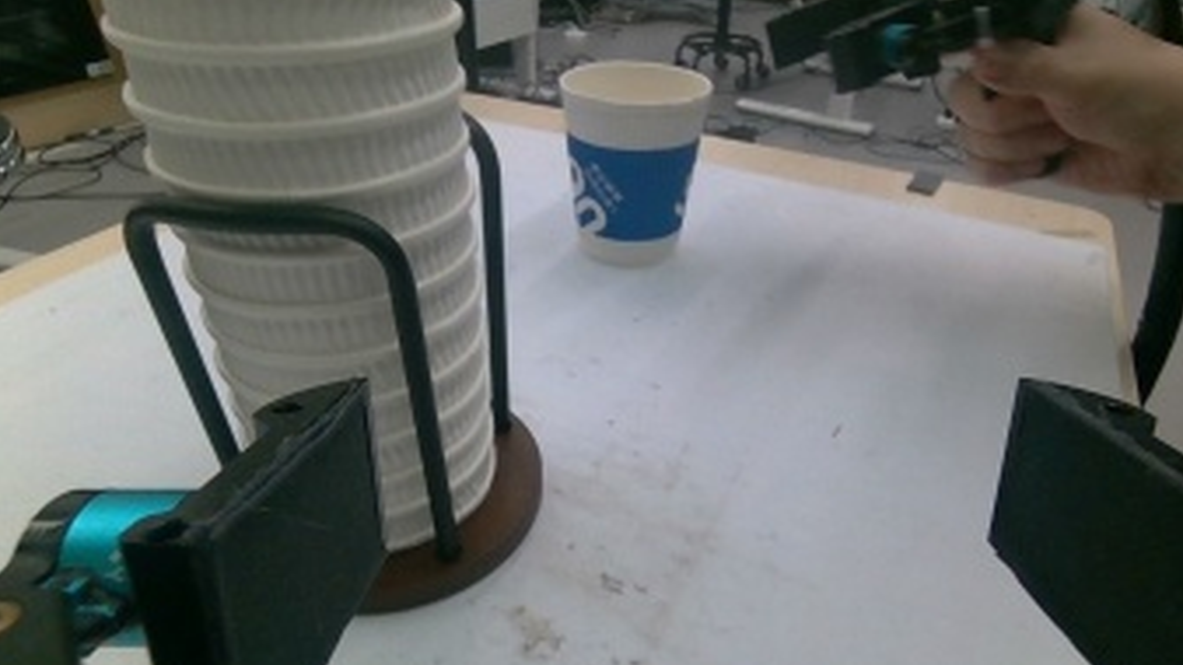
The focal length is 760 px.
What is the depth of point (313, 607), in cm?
8.4
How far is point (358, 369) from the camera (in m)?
0.197
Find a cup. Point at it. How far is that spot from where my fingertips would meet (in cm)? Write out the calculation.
Where the fingertips would meet: pixel (684, 459), depth ≈ 11.4 cm
Cup: pixel (628, 166), depth ≈ 38.2 cm
Forward = object depth − fingertip depth = 38.2 − 11.4 = 26.8 cm
Right of the fingertips ≈ -0.5 cm
Down from the fingertips ≈ -13.0 cm
Straight-line distance = √(forward² + right² + down²) = √(26.8² + (-0.5)² + (-13.0)²) = 29.8 cm
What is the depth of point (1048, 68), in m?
0.313
